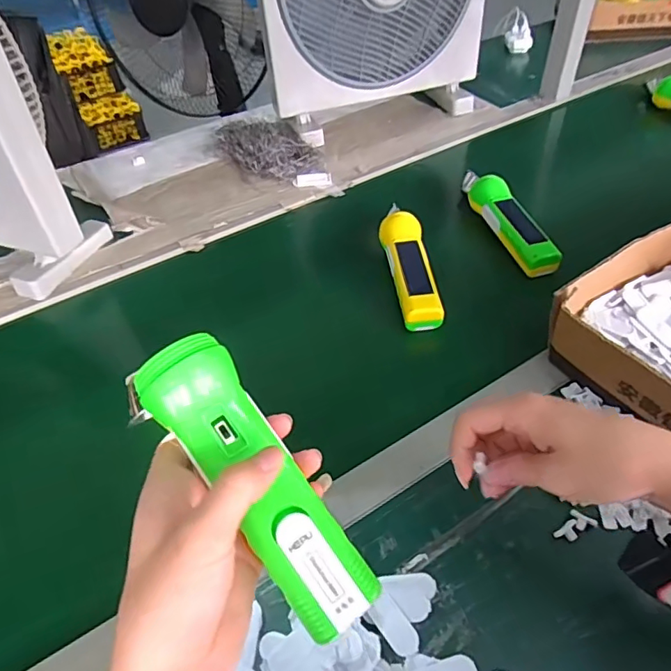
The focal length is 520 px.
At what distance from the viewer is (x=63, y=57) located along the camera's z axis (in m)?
2.286

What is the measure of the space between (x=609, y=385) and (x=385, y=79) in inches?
25.98

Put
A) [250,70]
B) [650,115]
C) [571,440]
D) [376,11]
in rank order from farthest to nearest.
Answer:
[250,70] > [650,115] > [376,11] > [571,440]

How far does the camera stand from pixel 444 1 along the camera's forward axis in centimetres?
83.8

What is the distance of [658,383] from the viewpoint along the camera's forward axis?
42.4 cm

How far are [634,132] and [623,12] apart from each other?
1.139 ft

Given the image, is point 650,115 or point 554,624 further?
point 650,115

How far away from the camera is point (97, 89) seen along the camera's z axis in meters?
2.414

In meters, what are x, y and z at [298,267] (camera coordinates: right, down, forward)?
(-0.084, -0.154, 1.182)

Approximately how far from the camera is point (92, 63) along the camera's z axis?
235.1 centimetres

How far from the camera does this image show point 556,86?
933 mm

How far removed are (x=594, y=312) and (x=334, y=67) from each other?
0.583m

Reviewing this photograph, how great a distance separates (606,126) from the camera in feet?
3.327

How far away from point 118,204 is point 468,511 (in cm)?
66.8

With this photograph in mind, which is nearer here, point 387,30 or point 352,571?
point 352,571

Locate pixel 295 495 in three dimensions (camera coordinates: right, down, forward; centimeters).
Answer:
(-2.0, 8.1, 26.5)

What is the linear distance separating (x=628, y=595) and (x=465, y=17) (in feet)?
2.832

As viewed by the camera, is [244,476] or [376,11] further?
[376,11]

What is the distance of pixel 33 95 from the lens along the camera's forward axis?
595mm

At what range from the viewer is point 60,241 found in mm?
626

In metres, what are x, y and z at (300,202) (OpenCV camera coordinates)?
(-0.052, -0.198, 0.777)

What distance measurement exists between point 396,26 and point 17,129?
58.0cm

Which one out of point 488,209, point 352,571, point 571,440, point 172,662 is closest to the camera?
point 172,662
